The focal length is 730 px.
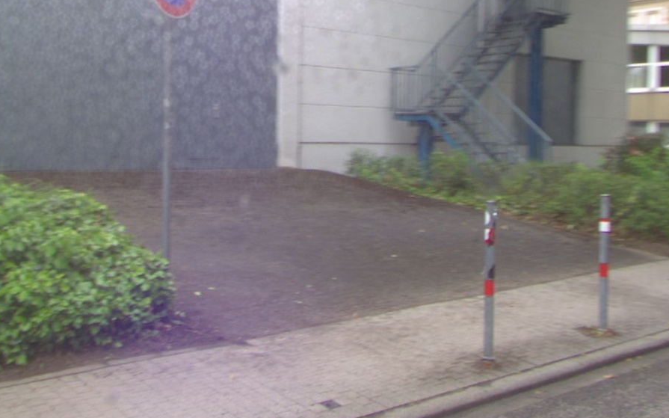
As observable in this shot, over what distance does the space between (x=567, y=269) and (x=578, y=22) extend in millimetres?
14239

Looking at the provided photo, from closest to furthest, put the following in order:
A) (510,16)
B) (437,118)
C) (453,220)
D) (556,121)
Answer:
(453,220)
(437,118)
(510,16)
(556,121)

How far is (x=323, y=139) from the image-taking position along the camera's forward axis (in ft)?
50.2

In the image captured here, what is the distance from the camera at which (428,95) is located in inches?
672

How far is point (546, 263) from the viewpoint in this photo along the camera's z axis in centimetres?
855

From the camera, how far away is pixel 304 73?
1475cm

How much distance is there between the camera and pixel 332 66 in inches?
603

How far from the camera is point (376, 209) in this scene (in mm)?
10780

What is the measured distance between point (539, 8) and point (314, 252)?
14.1m

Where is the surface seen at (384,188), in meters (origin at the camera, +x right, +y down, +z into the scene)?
(0.80, -0.36, 12.65)

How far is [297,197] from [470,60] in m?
8.89

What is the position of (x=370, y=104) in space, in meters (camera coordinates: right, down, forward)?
(0.75, -2.19, 16.12)

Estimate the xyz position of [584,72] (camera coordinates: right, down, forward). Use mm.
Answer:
(6798, -3680, 21284)

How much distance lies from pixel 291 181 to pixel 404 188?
2.10 metres

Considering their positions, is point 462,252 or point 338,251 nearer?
point 338,251

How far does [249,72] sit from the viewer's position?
1390 cm

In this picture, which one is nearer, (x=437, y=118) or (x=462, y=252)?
(x=462, y=252)

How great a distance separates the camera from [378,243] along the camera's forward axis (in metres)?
8.68

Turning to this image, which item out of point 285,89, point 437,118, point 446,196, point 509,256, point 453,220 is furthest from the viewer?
point 437,118

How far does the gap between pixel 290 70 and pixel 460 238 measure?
20.7 ft

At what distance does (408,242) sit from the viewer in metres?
8.91

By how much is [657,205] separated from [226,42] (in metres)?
7.52

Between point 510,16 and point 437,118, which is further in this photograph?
point 510,16
